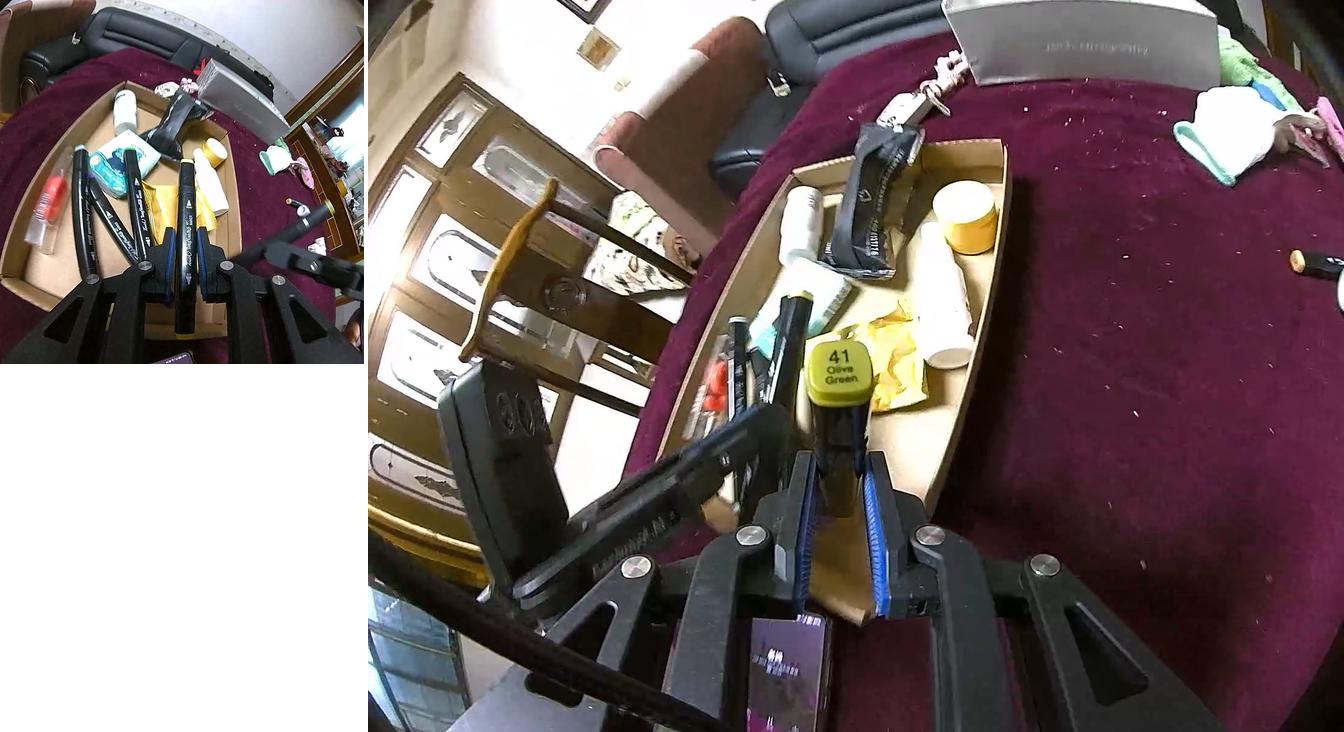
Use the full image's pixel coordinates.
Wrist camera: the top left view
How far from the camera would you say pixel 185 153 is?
0.256 m

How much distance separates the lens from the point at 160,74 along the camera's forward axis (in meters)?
0.388

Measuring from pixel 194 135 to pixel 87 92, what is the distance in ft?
0.652

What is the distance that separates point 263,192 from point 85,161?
31.8 cm

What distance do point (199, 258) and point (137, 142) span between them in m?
0.143

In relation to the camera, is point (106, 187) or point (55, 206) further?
point (106, 187)

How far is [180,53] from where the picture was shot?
1.034 metres

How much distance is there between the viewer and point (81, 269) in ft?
0.331

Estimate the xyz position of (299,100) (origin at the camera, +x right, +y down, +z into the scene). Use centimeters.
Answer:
(132.5, -94.6, 146.0)

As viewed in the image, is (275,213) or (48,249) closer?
(48,249)

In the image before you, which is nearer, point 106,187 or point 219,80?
point 106,187

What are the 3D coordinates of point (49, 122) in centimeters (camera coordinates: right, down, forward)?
(-16.2, -7.5, 15.6)

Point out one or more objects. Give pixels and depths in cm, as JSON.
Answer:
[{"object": "yellow jar", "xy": [215, 151], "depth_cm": 24.1}, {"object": "cardboard tray", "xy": [235, 196], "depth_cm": 21.1}, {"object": "tissue pack", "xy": [125, 159], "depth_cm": 16.1}, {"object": "white bottle", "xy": [211, 182], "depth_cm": 21.2}, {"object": "maroon tabletop", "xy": [267, 202], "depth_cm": 31.7}]

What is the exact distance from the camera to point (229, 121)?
425 mm

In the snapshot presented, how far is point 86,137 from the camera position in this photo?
176 millimetres

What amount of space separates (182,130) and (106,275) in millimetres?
188

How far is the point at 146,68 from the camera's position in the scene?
1.232 ft

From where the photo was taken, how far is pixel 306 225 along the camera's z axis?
0.099 metres
